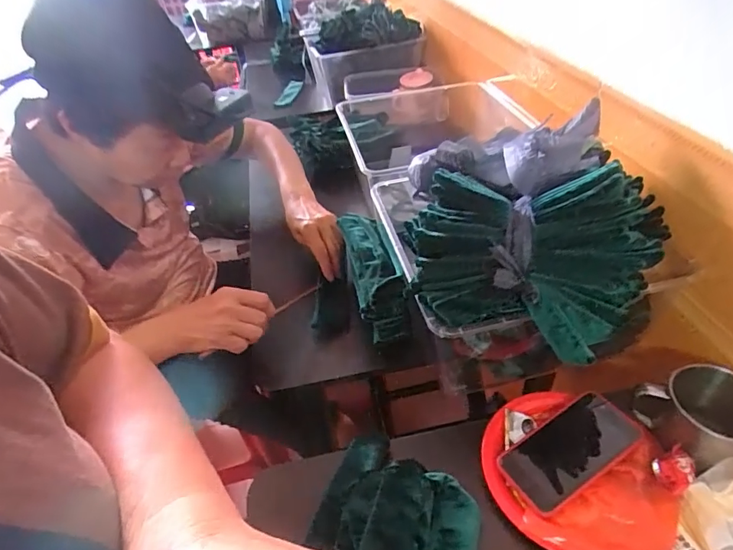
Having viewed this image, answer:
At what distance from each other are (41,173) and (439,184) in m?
0.59

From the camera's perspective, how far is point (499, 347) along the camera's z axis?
550 millimetres

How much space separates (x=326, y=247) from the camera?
68.5cm

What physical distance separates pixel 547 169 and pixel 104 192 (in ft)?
2.05

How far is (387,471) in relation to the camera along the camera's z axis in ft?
1.48

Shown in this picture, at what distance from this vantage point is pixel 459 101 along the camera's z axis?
95.4 centimetres

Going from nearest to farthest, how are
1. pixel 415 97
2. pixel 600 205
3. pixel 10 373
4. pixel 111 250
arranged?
pixel 10 373 < pixel 600 205 < pixel 111 250 < pixel 415 97

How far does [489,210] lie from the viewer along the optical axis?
1.410 feet

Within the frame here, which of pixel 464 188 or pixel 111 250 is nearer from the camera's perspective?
pixel 464 188

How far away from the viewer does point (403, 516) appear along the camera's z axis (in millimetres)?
419

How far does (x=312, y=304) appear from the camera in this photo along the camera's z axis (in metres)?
0.65

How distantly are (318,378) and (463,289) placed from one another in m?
0.24

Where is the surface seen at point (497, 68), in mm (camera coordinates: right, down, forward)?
(311, -489, 1091)

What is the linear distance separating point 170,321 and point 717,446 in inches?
22.61

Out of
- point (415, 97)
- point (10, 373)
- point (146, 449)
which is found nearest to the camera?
point (10, 373)

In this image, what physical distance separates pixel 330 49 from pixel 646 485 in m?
1.01

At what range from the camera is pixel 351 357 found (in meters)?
0.59

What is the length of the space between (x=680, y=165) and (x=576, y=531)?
37.8cm

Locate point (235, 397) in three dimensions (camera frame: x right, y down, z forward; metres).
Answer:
(-0.165, 0.155, 0.583)

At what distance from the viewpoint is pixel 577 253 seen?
0.40 m

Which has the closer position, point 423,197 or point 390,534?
point 390,534

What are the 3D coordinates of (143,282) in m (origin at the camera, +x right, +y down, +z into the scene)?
(-0.365, 0.012, 0.752)

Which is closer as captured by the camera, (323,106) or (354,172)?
(354,172)
